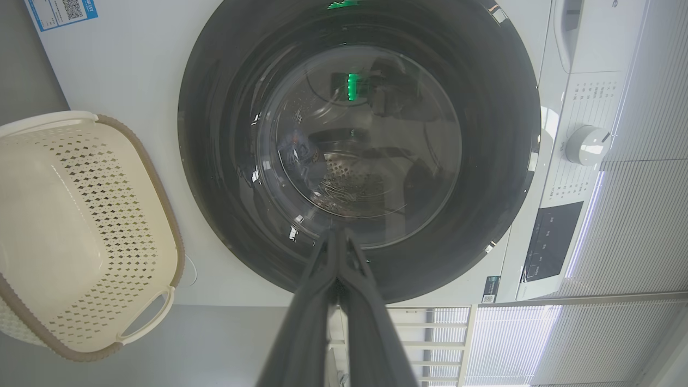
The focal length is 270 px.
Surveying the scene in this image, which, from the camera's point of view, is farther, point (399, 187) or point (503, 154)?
point (399, 187)

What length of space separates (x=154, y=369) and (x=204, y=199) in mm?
430

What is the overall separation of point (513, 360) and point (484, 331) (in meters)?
0.270

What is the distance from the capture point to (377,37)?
11.99 inches

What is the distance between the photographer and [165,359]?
0.556 metres

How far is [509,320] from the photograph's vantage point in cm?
124.7

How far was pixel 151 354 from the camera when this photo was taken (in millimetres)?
522

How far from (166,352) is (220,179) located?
468 mm

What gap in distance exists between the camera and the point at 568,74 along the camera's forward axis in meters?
0.301

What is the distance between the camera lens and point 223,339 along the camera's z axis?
30.53 inches

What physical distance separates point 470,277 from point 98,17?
0.660 m

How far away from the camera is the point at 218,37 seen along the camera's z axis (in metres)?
0.290

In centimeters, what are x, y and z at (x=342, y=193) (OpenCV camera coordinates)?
(-0.1, 0.1, 41.0)

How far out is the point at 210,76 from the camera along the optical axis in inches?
12.14

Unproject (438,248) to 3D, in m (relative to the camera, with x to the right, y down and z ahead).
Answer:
(0.137, 0.080, 0.383)

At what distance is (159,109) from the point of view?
36.5 centimetres

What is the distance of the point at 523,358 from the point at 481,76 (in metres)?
1.635

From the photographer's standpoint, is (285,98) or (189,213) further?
(189,213)

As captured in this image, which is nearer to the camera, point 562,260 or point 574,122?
point 574,122

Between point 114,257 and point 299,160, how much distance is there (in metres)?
0.366

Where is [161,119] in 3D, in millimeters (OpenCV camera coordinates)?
(-261, -106, 371)
